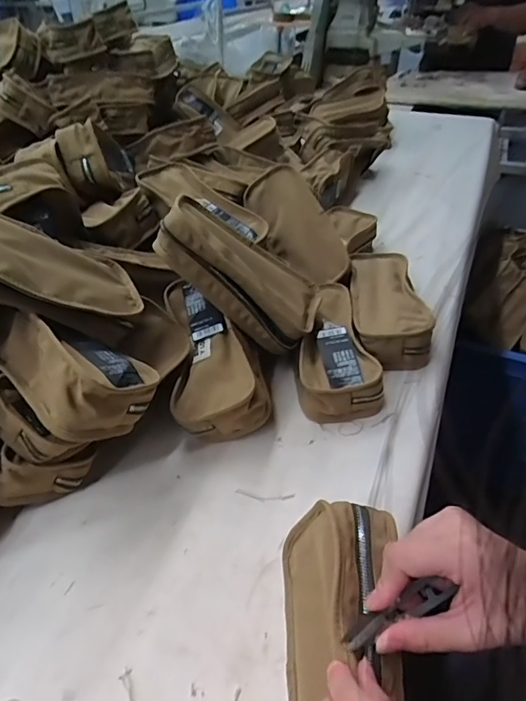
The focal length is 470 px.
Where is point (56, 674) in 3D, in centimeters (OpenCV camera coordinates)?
(-14.3, 22.5, 32.6)

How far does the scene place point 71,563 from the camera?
385 mm

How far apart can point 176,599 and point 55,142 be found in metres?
0.561

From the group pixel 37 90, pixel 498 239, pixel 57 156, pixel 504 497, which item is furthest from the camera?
pixel 498 239

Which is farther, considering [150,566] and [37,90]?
[37,90]

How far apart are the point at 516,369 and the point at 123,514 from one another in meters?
0.874

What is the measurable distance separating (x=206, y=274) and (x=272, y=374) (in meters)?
0.142

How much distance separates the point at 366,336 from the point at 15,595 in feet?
1.323

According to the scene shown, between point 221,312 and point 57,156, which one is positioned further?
point 57,156

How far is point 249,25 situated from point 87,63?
5.304 ft

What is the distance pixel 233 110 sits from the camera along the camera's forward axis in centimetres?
107.9

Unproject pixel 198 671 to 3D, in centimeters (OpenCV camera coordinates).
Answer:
(-4.5, 22.2, 32.4)

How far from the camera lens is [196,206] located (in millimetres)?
511

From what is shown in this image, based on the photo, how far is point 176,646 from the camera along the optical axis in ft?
1.103

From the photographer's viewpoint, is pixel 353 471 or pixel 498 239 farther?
pixel 498 239

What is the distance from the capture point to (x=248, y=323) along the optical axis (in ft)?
1.630

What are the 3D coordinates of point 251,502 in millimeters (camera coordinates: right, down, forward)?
(-10, 137, 421)

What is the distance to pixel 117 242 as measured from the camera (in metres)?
0.580

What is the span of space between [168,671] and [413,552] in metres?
0.192

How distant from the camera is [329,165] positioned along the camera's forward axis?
85.4 cm

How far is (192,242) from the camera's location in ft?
1.480

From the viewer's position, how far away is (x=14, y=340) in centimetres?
37.7

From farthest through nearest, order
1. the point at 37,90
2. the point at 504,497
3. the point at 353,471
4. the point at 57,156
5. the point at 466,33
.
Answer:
1. the point at 466,33
2. the point at 504,497
3. the point at 37,90
4. the point at 57,156
5. the point at 353,471
